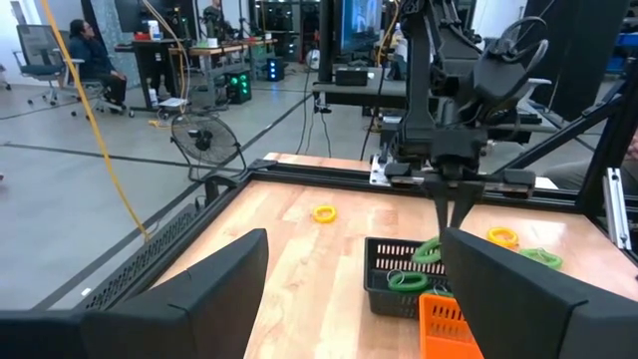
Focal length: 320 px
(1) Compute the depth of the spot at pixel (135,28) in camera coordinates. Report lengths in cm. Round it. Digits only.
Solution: 373
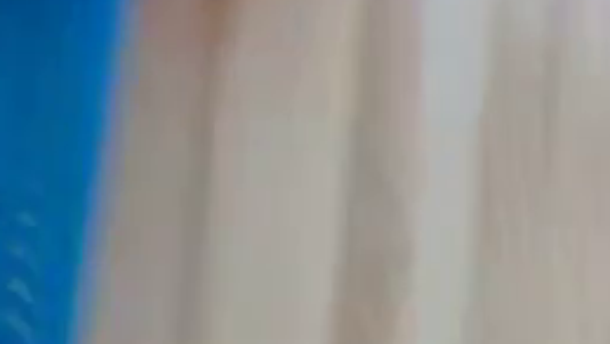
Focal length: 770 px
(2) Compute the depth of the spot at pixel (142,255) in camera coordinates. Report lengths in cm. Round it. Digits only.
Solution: 22
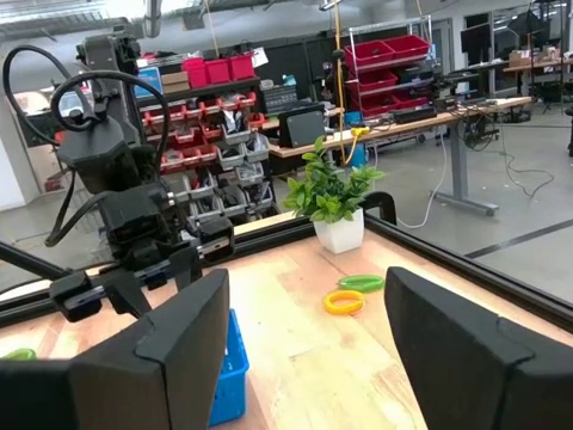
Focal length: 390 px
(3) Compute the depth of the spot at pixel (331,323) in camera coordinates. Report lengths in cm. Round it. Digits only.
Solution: 46
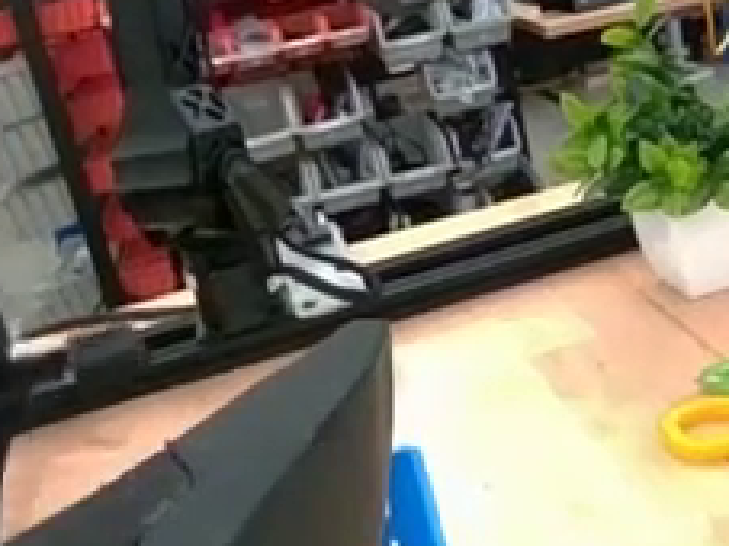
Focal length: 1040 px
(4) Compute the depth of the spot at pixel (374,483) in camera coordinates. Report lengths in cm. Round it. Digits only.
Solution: 10
